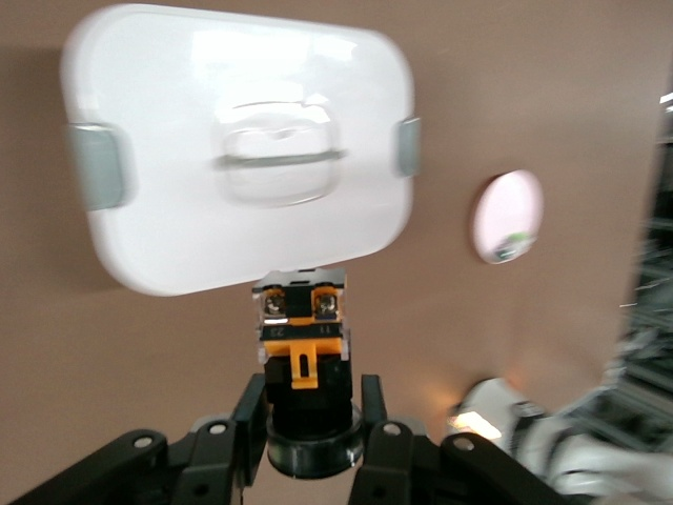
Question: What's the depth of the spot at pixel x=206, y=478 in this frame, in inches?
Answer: 3.6 in.

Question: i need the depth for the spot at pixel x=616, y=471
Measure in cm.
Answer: 73.6 cm.

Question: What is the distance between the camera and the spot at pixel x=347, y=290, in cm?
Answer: 66.5 cm.

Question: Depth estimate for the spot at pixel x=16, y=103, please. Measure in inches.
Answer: 15.6 in.

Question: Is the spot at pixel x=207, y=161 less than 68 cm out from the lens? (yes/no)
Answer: Yes.

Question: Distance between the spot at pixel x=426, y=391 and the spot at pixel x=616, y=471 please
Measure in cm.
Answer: 35.9 cm.

